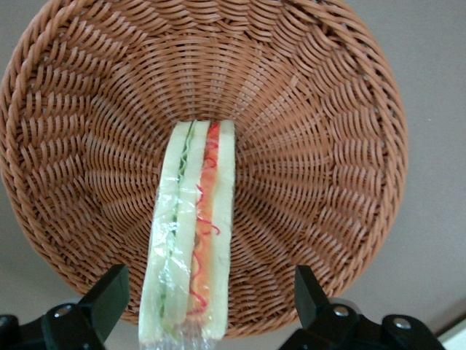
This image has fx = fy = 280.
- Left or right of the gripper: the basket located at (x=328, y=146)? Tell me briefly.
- Right, as far as I can tell.
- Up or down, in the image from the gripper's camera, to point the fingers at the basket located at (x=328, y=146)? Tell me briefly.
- Camera frame says up.
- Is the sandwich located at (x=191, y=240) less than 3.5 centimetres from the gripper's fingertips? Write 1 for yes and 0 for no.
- 1
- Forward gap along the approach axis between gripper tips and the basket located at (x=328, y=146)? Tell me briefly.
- That'd be 8.7 centimetres.
